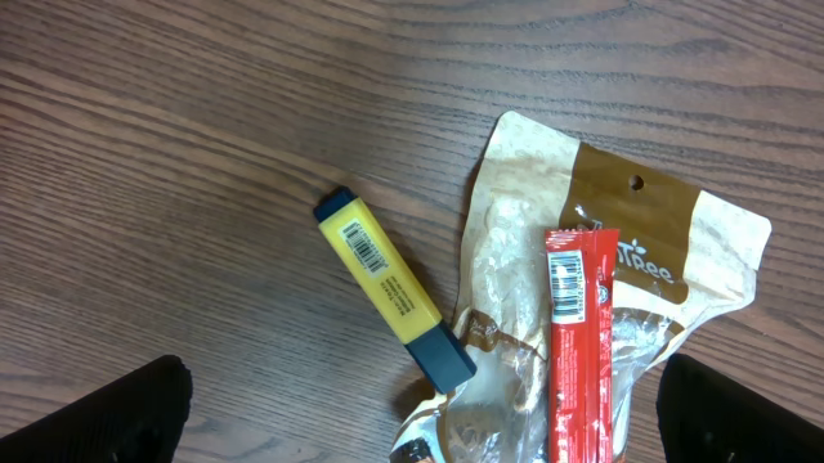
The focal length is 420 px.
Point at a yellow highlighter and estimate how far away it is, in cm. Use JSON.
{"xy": [350, 229], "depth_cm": 20.4}
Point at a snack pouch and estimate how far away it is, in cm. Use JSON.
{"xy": [554, 184], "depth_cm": 20.3}
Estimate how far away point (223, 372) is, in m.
0.236
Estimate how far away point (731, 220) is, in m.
0.217
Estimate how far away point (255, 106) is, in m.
0.207
